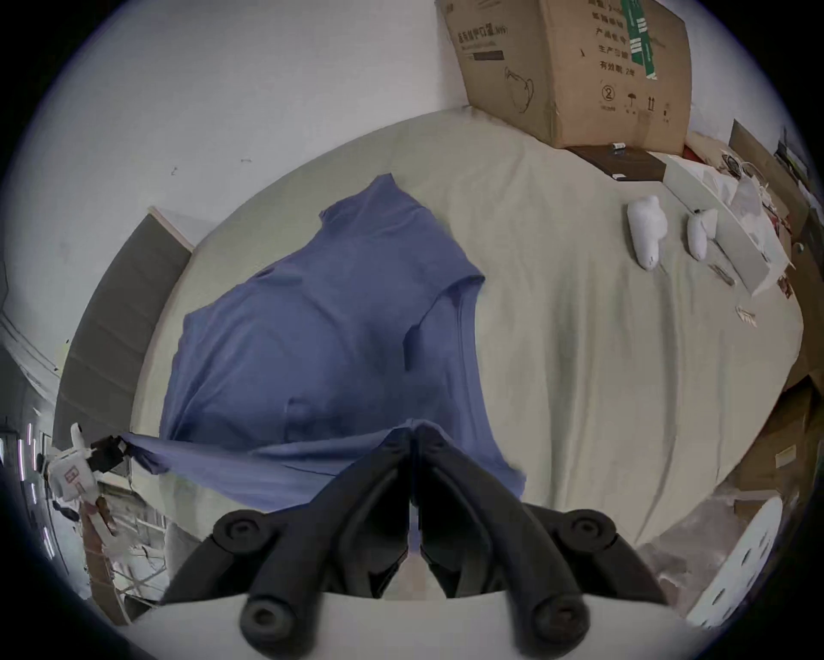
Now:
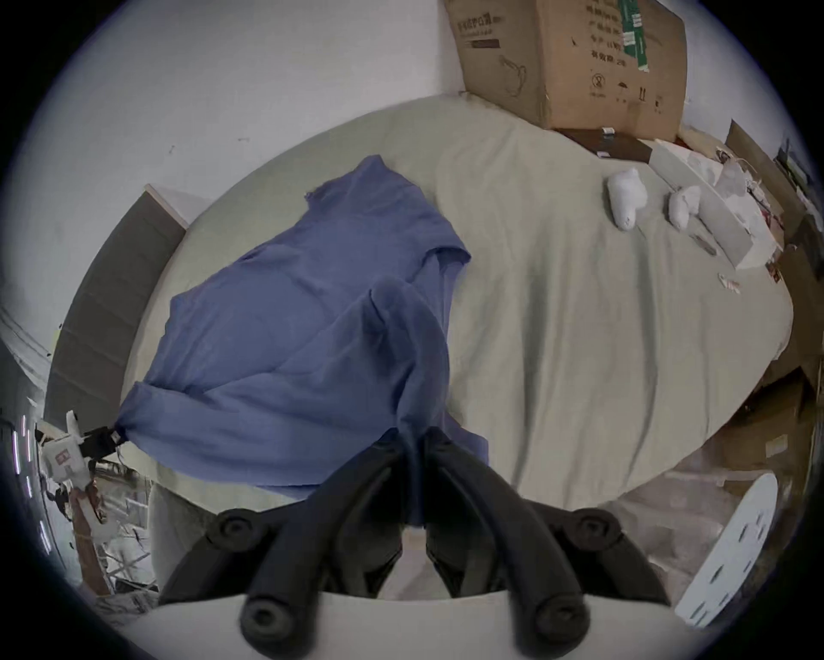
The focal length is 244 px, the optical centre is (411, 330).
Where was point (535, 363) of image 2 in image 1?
[560, 420]
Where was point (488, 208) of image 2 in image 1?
[508, 243]
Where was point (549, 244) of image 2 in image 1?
[573, 285]
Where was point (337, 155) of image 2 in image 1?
[344, 177]
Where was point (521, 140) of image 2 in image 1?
[534, 160]
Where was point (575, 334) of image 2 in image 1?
[599, 387]
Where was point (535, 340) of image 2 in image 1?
[561, 395]
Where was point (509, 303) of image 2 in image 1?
[534, 356]
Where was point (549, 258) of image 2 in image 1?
[574, 302]
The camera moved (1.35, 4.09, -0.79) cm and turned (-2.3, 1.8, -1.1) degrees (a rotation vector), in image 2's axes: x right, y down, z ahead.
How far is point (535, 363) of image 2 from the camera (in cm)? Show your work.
In image 1: (560, 420)
Lens distortion: too large to triangulate
Depth ≈ 17.8 cm
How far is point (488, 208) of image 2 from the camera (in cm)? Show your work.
In image 1: (508, 243)
Lens distortion: too large to triangulate
Depth ≈ 26.7 cm
